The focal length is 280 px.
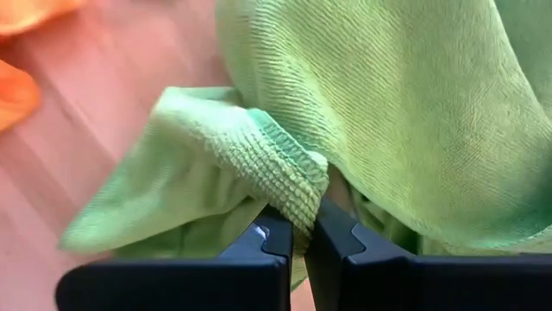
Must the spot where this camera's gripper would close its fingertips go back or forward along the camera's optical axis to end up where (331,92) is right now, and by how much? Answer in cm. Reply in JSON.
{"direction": "forward", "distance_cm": 2.2}

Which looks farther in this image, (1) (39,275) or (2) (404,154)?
(1) (39,275)

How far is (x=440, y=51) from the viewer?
14.0cm

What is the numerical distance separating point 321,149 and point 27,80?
0.234 m

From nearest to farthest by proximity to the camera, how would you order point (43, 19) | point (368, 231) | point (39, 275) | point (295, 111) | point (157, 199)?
point (368, 231), point (295, 111), point (157, 199), point (43, 19), point (39, 275)

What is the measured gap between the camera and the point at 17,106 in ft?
0.684

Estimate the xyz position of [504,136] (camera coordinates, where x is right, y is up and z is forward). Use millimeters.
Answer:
(127, 10, 153)

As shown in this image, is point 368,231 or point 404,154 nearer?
point 368,231

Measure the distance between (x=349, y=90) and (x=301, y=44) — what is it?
0.105ft

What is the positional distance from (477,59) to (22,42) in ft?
1.019

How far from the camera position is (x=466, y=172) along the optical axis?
157 millimetres

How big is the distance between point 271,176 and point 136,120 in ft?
0.601

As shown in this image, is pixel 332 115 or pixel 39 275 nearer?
pixel 332 115

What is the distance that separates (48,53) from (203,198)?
0.181 m

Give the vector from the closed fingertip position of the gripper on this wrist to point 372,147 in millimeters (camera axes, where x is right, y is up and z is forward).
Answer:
(41, 22, 37)

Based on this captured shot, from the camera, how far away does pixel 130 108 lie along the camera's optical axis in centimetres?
22.7

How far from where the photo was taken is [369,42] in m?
0.131

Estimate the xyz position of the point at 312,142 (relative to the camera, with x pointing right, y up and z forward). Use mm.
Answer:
(15, 4, 111)

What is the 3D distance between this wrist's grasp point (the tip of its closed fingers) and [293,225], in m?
0.031

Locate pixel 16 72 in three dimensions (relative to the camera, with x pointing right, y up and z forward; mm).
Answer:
(-190, 59, 205)

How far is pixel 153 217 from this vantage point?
16.6 centimetres

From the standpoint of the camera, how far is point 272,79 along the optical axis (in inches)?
4.48

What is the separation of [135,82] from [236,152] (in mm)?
178

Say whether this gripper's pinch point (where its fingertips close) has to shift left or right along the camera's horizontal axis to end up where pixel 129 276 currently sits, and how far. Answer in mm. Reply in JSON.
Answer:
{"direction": "left", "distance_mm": 28}

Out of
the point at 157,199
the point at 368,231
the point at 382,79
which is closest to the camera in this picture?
the point at 368,231

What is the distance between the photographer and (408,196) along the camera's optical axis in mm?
159

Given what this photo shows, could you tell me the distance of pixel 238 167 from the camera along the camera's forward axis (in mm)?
91
